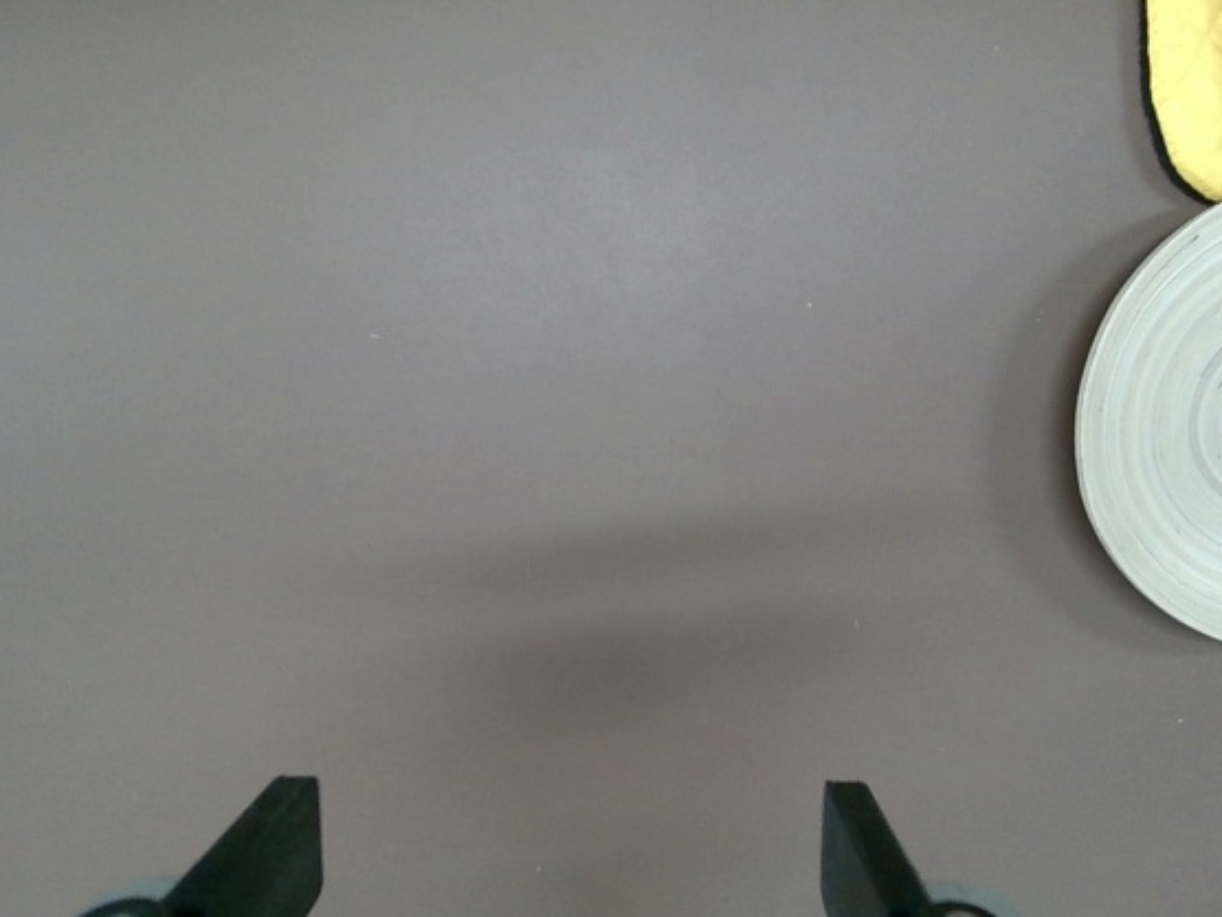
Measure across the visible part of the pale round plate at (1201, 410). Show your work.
Physical size: about 26.5 cm
Edges: (1200, 216), (1200, 630)
Size in the image = 630 - 216 = 414 px
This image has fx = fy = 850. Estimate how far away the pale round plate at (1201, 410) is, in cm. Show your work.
Distance from the camera = focal length * physical size / size in the image = 850 * 26.5 / 414 = 54.4 cm
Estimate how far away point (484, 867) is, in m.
0.609
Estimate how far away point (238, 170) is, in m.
0.533
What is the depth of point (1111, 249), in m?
0.535
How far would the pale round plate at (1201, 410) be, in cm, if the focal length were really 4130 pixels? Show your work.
Distance from the camera = focal length * physical size / size in the image = 4130 * 26.5 / 414 = 264.4 cm
